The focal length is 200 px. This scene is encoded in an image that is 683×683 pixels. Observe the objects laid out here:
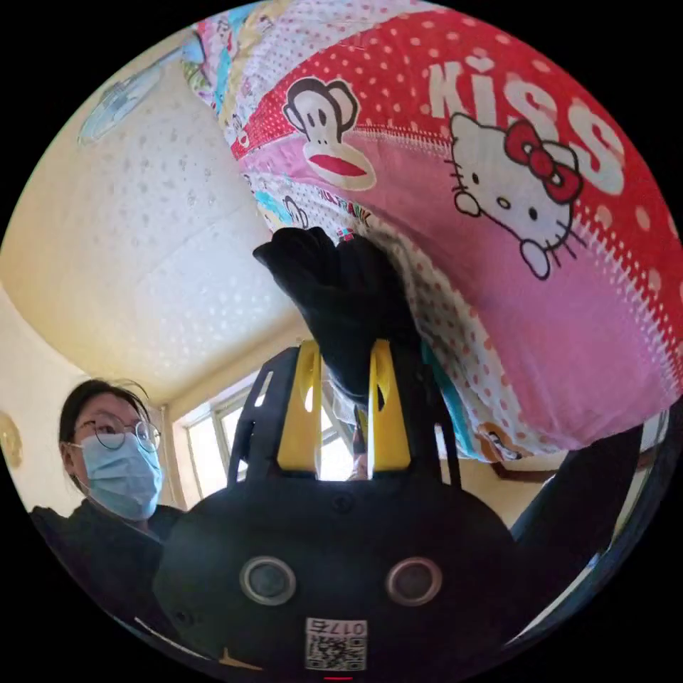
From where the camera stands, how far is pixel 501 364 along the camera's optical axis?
0.12 m

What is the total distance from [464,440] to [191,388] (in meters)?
2.56

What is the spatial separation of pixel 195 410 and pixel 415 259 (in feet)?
8.14

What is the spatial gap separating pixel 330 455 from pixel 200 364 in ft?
5.04

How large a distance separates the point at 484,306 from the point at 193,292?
1628mm

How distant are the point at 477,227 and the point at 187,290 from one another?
162.3 centimetres

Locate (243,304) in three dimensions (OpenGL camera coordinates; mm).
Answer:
(-805, 366, -1484)

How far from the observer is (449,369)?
188mm

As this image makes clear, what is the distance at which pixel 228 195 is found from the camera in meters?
0.81

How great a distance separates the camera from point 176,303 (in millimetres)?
1150

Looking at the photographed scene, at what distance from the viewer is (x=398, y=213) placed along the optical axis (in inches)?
5.97

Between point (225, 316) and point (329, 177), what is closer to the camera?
point (329, 177)

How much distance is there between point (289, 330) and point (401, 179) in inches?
74.22

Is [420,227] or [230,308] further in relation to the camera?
[230,308]

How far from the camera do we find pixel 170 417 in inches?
70.50

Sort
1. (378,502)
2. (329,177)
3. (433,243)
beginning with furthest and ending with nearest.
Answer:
(329,177)
(433,243)
(378,502)

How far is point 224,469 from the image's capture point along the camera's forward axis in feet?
5.52

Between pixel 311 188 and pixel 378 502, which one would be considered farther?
pixel 311 188

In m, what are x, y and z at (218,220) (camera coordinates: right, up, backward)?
(-0.737, 0.768, -0.905)

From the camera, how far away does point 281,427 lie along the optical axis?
7.0 centimetres

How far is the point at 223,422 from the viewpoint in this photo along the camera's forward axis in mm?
1913

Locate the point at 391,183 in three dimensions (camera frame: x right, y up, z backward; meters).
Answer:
(0.041, 0.140, -0.129)

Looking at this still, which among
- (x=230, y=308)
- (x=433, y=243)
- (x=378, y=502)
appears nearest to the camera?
(x=378, y=502)
